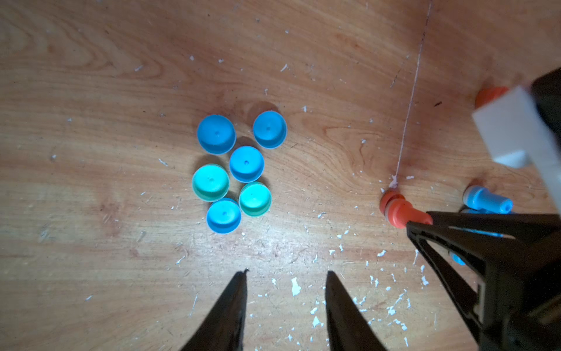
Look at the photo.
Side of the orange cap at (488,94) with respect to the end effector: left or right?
right
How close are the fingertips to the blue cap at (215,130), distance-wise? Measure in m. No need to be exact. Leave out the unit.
0.10
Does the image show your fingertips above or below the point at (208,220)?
below
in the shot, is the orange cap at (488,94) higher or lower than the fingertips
higher
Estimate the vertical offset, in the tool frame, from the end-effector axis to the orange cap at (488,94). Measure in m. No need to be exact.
up: 0.06
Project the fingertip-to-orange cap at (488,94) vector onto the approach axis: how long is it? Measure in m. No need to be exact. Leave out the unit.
0.15
